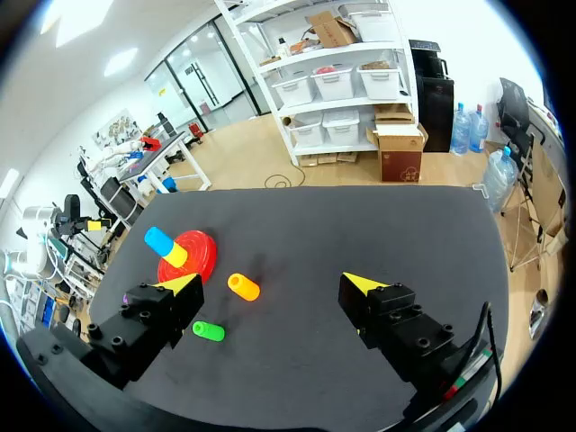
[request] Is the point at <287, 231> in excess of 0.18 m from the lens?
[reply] Yes.
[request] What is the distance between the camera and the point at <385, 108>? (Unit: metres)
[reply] About 1.089 m from the camera.
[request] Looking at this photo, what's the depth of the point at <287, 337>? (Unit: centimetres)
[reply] Around 23.0 cm.
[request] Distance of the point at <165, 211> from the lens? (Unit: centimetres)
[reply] Looks like 62.8 cm.
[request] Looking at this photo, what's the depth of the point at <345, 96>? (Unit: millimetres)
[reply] Estimated at 1106 mm.
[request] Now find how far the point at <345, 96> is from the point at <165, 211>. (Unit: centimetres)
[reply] ~129.4 cm
